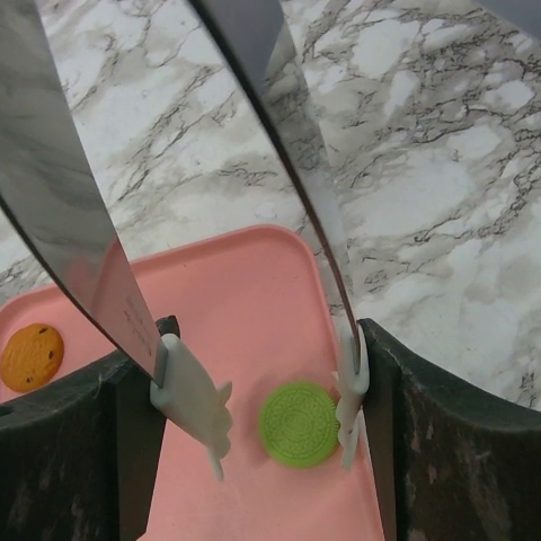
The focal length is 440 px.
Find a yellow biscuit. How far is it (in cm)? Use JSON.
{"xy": [32, 355], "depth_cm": 27.5}
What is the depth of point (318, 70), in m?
0.322
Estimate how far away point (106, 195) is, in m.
0.319
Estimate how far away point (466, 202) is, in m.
0.268
